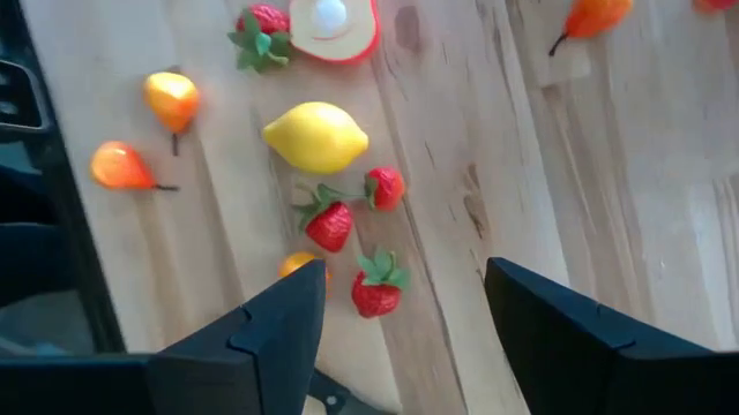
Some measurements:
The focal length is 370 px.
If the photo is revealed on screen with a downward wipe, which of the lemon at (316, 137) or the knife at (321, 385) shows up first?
The lemon
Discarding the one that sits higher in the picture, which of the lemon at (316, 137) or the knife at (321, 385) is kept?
The knife
